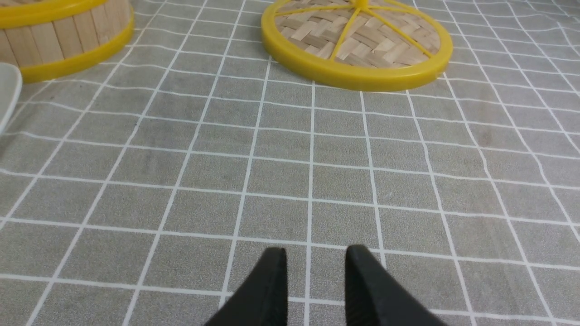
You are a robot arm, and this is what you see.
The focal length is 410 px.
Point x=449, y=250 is zero centimetres above the table.
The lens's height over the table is twenty-two centimetres.
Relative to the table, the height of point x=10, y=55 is three centimetres.
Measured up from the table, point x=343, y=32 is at three centimetres.
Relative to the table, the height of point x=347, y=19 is four centimetres.
